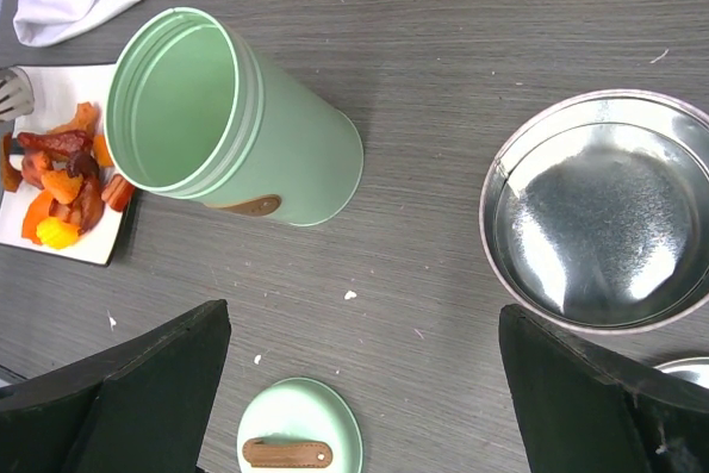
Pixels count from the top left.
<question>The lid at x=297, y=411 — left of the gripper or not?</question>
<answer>yes</answer>
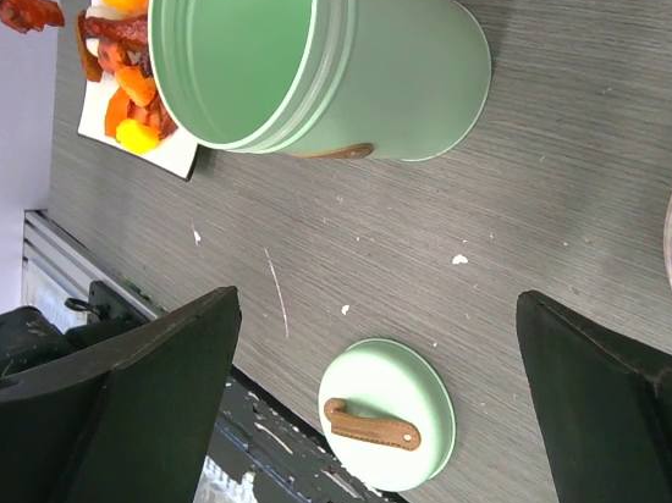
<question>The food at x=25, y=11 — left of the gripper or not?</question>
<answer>yes</answer>
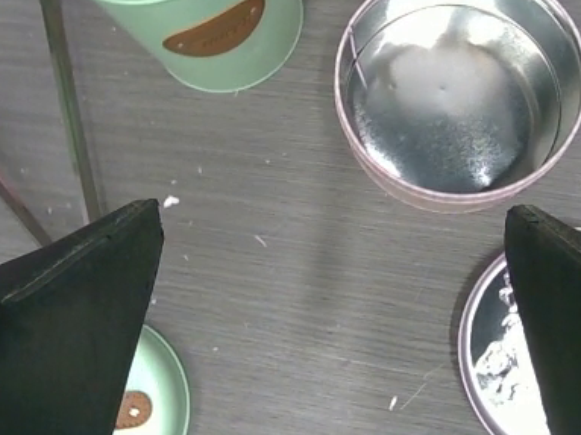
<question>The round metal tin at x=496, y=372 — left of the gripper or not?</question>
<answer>no</answer>
